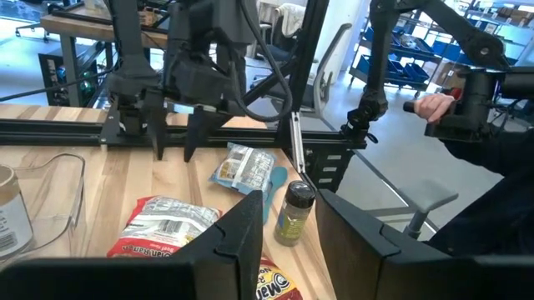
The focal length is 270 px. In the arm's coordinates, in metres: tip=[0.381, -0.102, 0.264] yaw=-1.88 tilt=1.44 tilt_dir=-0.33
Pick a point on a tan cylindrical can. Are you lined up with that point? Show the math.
Tan cylindrical can: pixel (15, 225)
Where the gripper would land if it went straight down: below the picture
Error right in the picture ≈ -0.277 m
Error up in the picture ≈ 0.150 m
Picture right, in the arm's axes = (cos(yaw), sin(yaw)) = (cos(-1.88), sin(-1.88)) = (-0.304, -0.953)
Picture up, in the arm's axes = (-sin(yaw), cos(yaw)) = (0.953, -0.304)
Move = error right × picture right + error up × picture up = -0.277 × (-0.304, -0.953) + 0.150 × (0.953, -0.304) = (0.227, 0.218) m
New position = tip + move = (0.381, -0.102) + (0.227, 0.218) = (0.608, 0.116) m
Length of the move = √(0.227² + 0.218²) = 0.315 m
Lined up (within 0.02 m)? 0.315 ≥ 0.02, so no
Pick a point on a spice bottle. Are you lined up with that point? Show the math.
Spice bottle: pixel (299, 199)
Where the gripper would land if it went straight down: below the picture
Error right in the picture ≈ 0.065 m
Error up in the picture ≈ 0.234 m
Picture right, in the arm's axes = (cos(yaw), sin(yaw)) = (cos(-1.88), sin(-1.88)) = (-0.304, -0.953)
Picture up, in the arm's axes = (-sin(yaw), cos(yaw)) = (0.953, -0.304)
Move = error right × picture right + error up × picture up = 0.065 × (-0.304, -0.953) + 0.234 × (0.953, -0.304) = (0.203, -0.133) m
New position = tip + move = (0.381, -0.102) + (0.203, -0.133) = (0.584, -0.235) m
Length of the move = √(0.203² + (-0.133)²) = 0.243 m
Lined up (within 0.02 m)? 0.243 ≥ 0.02, so no
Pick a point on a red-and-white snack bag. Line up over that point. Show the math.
Red-and-white snack bag: pixel (168, 221)
Where the gripper would land if it went straight down: below the picture
Error right in the picture ≈ -0.117 m
Error up in the picture ≈ 0.204 m
Picture right, in the arm's axes = (cos(yaw), sin(yaw)) = (cos(-1.88), sin(-1.88)) = (-0.304, -0.953)
Picture up, in the arm's axes = (-sin(yaw), cos(yaw)) = (0.953, -0.304)
Move = error right × picture right + error up × picture up = -0.117 × (-0.304, -0.953) + 0.204 × (0.953, -0.304) = (0.230, 0.049) m
New position = tip + move = (0.381, -0.102) + (0.230, 0.049) = (0.611, -0.053) m
Length of the move = √(0.230² + 0.049²) = 0.235 m
Already lined up (within 0.02 m)? 0.235 ≥ 0.02, so no
